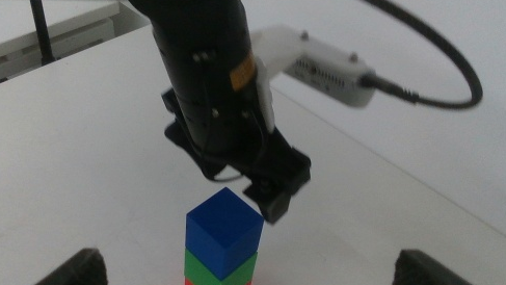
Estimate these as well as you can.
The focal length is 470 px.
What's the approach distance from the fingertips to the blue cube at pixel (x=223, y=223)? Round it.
25 centimetres along the approach axis.
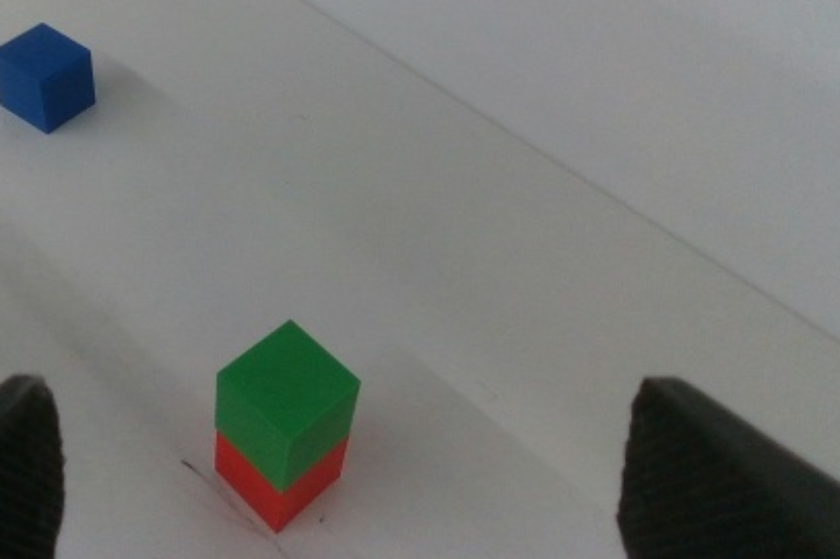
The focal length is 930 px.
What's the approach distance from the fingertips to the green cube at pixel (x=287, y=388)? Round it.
27 centimetres along the approach axis.
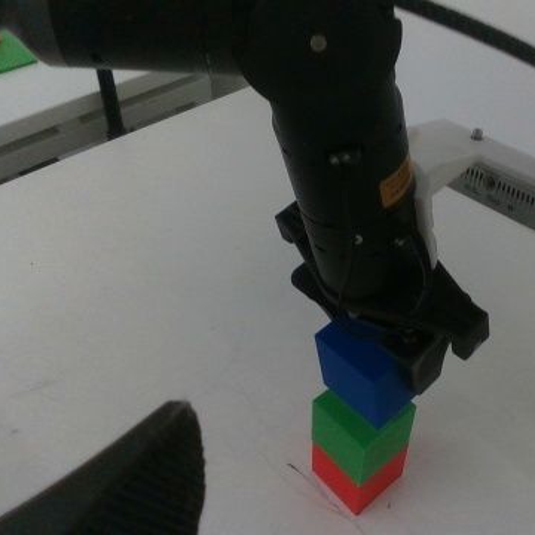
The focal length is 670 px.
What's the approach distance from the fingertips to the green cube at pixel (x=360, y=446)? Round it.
25 centimetres along the approach axis.
